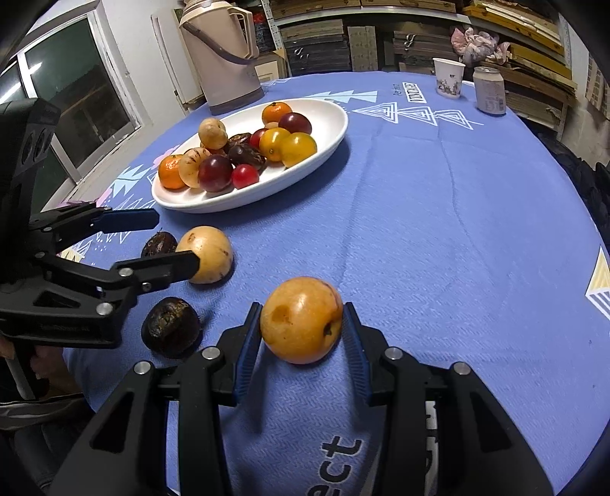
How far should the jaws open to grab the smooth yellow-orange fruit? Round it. 4 cm.
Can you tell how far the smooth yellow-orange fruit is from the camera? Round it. 10 cm.
